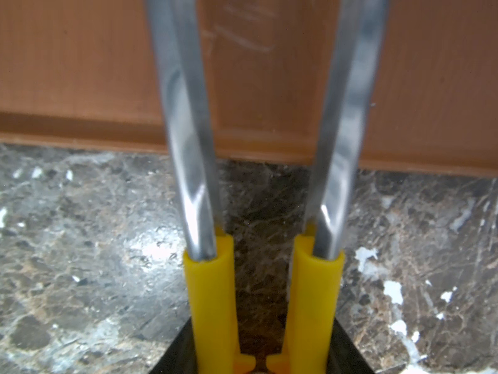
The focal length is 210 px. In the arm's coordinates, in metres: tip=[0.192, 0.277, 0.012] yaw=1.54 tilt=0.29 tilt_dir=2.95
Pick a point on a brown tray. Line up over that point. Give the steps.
Brown tray: pixel (60, 82)
Going straight down, the gripper lands at: (260, 307)
Error right in the image: about -0.070 m
Error up in the image: about 0.088 m
Image right, in the arm's axes = (cos(yaw), sin(yaw)) = (cos(1.54), sin(1.54)) = (0.031, 1.000)
Image up, in the arm's axes = (-sin(yaw), cos(yaw)) = (-1.000, 0.031)
Move = error right * image right + error up * image up = -0.070 * (0.031, 1.000) + 0.088 * (-1.000, 0.031) = (-0.090, -0.067) m
New position = tip + move = (0.192, 0.277) + (-0.090, -0.067) = (0.102, 0.210) m
Distance to move = sqrt((-0.090)^2 + (-0.067)^2) = 0.112 m
Lined up before the move (within 0.02 m)? 0.112 >= 0.02, so no
